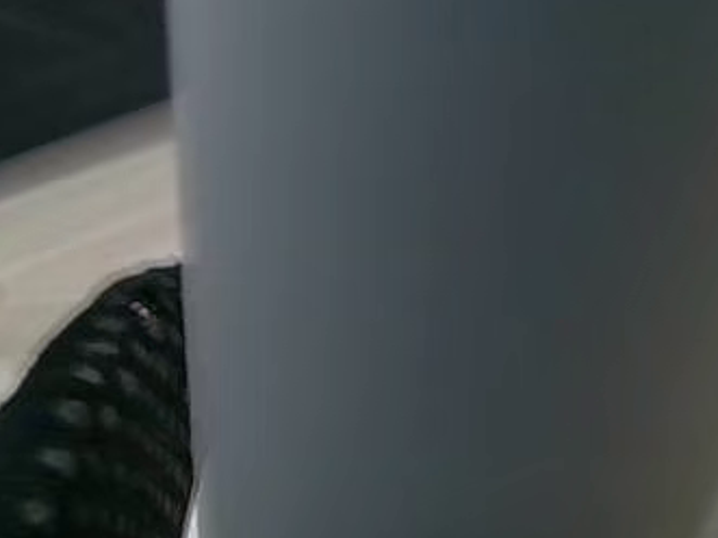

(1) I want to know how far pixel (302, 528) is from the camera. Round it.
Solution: It's roughly 6 centimetres from the lens.
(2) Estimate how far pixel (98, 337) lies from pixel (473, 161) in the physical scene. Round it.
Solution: Straight line: 4 centimetres.
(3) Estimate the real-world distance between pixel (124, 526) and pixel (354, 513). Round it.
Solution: Best guess: 2 centimetres.
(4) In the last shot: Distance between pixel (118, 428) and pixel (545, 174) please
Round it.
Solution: approx 4 centimetres
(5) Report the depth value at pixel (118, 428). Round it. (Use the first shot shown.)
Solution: 7 centimetres or so.
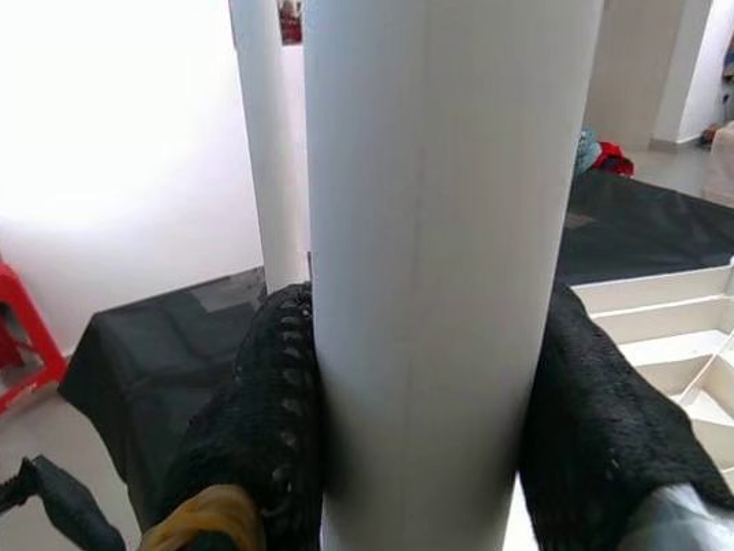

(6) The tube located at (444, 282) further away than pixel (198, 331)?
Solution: no
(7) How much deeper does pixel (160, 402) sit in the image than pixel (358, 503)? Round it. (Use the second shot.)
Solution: Roughly 37 centimetres farther from the camera.
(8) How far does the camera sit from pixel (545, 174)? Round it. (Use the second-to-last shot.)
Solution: Roughly 5 centimetres.
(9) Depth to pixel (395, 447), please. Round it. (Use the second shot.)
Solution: Somewhere near 7 centimetres.
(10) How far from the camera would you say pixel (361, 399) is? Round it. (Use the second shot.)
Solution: Roughly 7 centimetres from the viewpoint.
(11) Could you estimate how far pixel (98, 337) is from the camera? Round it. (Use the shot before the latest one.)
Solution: Approximately 7 centimetres.
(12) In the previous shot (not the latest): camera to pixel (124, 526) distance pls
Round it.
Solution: Depth: 7 centimetres.
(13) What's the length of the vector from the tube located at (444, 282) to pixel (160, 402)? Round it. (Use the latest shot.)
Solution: Roughly 44 centimetres in a straight line.
